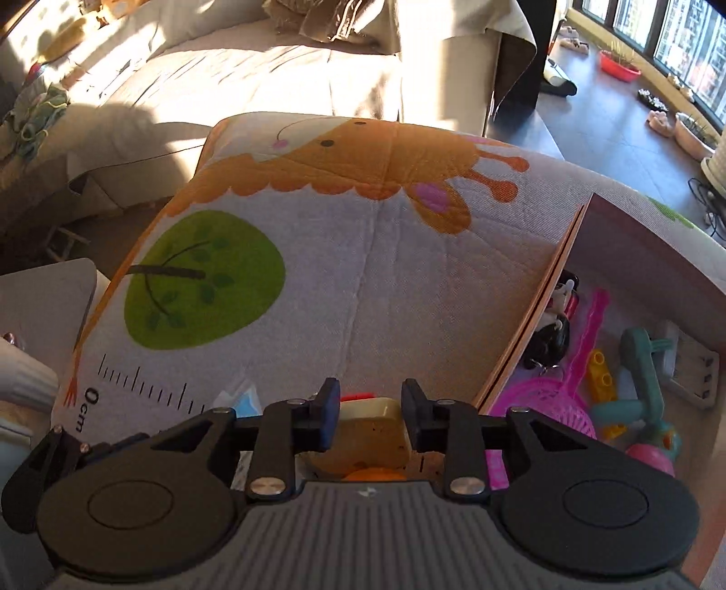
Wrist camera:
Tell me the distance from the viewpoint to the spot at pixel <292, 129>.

0.346 meters

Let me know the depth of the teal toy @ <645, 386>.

0.157 meters

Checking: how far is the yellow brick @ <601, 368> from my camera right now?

0.184 meters

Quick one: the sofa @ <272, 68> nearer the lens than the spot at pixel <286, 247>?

no

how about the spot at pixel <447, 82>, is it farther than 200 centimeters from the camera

no

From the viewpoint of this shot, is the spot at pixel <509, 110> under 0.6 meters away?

no

